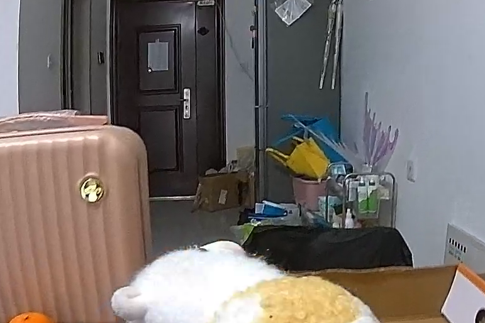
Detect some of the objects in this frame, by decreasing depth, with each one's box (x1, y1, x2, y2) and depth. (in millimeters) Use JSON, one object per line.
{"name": "cardboard box", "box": [194, 172, 248, 212], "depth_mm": 4237}
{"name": "black bag", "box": [244, 226, 413, 272], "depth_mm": 1342}

